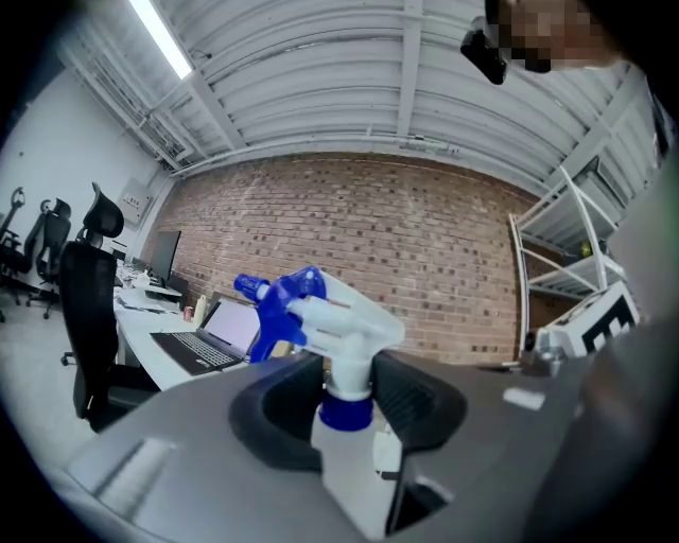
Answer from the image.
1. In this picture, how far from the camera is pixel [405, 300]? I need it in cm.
The depth is 88.4 centimeters.
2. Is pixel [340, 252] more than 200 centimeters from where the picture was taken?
No.
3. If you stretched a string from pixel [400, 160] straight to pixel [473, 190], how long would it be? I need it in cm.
Just about 68.6 centimeters.
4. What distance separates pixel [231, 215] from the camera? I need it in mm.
Estimated at 1240 millimeters.
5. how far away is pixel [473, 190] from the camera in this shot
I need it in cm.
Close to 104.2 centimeters.
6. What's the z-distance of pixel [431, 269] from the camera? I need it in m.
Depth: 0.914 meters.
